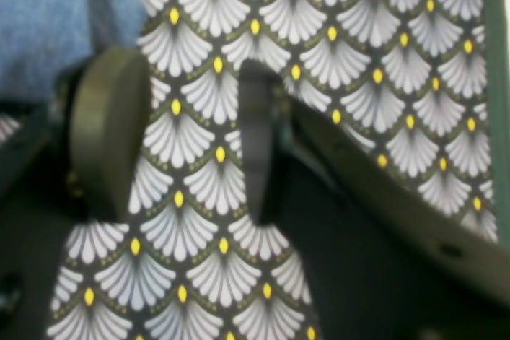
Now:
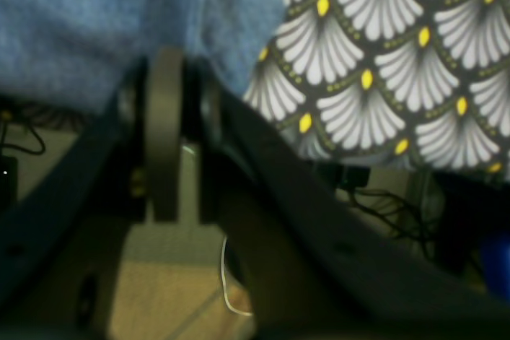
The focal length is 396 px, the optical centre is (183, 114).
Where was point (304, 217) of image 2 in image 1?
on the gripper
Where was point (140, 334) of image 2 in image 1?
out of view
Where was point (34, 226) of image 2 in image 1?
on the gripper
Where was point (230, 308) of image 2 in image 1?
out of view
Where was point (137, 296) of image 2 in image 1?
out of view
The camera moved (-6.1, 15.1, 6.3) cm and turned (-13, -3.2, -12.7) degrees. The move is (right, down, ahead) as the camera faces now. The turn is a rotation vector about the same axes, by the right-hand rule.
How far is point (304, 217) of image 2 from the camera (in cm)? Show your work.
Match in image 1: it moves with the camera, so can't triangulate
Depth by eye ≈ 6.4 cm
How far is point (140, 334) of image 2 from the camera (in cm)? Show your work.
Match in image 1: out of view, so can't triangulate
Depth by eye ≈ 103.2 cm
